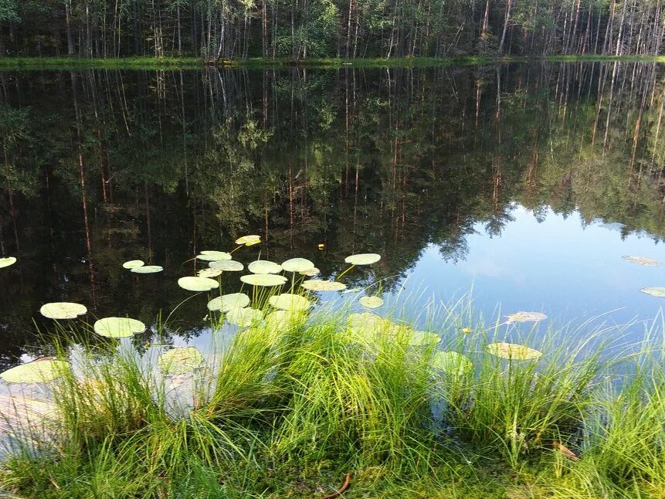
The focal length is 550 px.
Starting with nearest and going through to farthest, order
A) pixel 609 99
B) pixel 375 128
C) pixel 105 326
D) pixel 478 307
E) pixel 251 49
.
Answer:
pixel 105 326 < pixel 478 307 < pixel 375 128 < pixel 609 99 < pixel 251 49

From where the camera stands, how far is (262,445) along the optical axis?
3029 mm

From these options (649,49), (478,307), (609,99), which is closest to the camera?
(478,307)

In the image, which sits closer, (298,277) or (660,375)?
(660,375)

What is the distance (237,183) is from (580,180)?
21.1 feet

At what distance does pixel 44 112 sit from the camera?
1685cm

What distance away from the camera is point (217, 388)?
3.22 m

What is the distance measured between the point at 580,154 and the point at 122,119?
485 inches

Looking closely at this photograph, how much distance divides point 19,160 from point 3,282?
634 centimetres

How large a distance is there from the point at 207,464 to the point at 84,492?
610 mm

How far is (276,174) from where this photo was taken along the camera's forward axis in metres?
10.5

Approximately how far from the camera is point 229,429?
314 cm

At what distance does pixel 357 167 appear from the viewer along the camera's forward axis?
11263 millimetres

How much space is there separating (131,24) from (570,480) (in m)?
48.5

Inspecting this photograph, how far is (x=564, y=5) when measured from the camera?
60358mm

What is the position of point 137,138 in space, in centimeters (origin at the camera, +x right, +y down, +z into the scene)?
(-477, -271, 1342)

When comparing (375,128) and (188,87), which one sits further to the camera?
(188,87)

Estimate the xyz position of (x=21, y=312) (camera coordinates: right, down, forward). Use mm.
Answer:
(-2889, 584, 4988)

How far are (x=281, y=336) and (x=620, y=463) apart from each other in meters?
1.96

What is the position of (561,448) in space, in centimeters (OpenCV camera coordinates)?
(123, 107, 296)

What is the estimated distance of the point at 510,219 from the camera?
857 centimetres

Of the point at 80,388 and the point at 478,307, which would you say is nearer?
the point at 80,388

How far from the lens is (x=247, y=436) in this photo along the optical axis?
313cm
